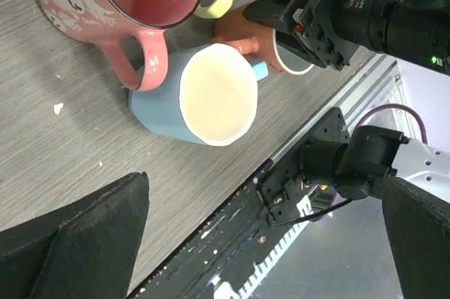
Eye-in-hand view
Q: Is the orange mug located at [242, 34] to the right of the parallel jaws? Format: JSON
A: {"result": false}
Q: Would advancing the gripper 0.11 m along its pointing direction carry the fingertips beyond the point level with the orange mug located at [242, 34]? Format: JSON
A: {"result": false}
